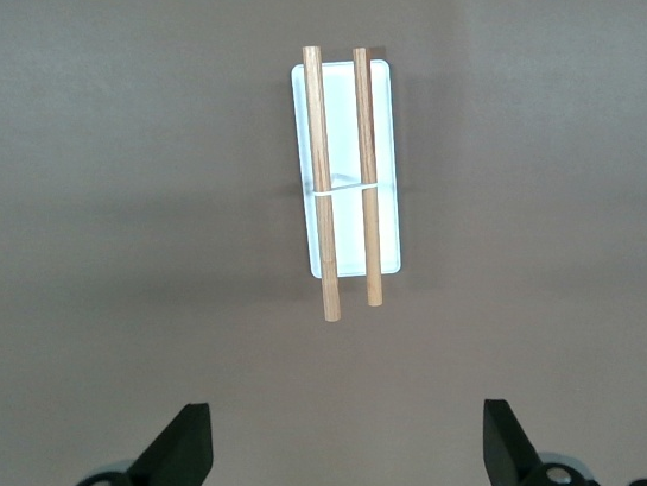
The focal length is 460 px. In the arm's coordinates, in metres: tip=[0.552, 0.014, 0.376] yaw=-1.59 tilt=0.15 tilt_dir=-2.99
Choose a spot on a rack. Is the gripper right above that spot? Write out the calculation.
Rack: pixel (347, 125)
Spot straight below the gripper: (360, 214)
Offset right in the image ~ -0.012 m
Offset up in the image ~ 0.098 m
Image right, in the arm's axes = (cos(yaw), sin(yaw)) = (cos(-1.59), sin(-1.59)) = (-0.019, -1.000)
Image up, in the arm's axes = (-sin(yaw), cos(yaw)) = (1.000, -0.019)
Move = offset right * image right + offset up * image up = -0.012 * (-0.019, -1.000) + 0.098 * (1.000, -0.019) = (0.098, 0.010) m
Target = tip + move = (0.552, 0.014) + (0.098, 0.010) = (0.650, 0.024) m
Length of the move = sqrt(0.098**2 + 0.010**2) = 0.099 m
Lined up (within 0.02 m)? 0.099 >= 0.02, so no
